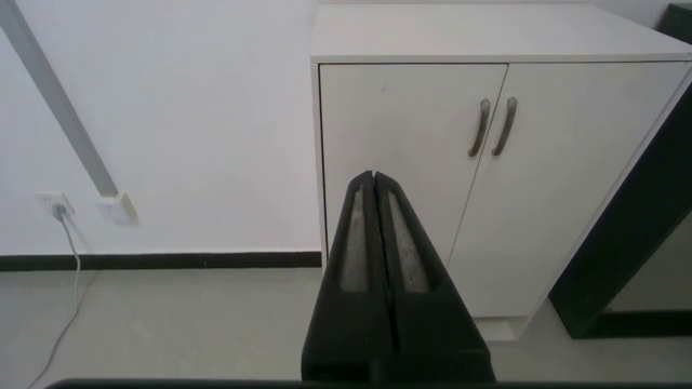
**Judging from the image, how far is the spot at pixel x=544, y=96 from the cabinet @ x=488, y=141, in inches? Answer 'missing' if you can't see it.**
3.7 in

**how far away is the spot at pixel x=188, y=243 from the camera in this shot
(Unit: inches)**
43.2 in

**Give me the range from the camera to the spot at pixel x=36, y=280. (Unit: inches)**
45.4 in

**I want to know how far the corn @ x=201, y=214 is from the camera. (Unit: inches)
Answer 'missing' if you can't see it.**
missing

